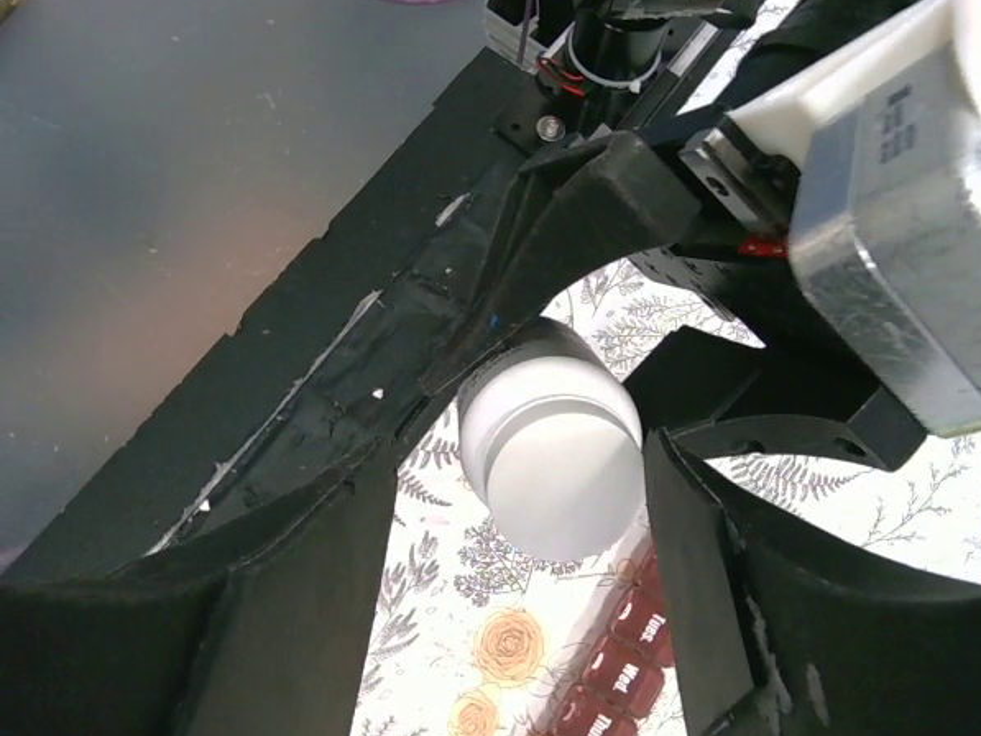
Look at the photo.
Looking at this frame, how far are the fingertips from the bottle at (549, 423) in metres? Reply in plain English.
Straight-line range from the fingertips to the bottle at (549, 423): 0.009 meters.

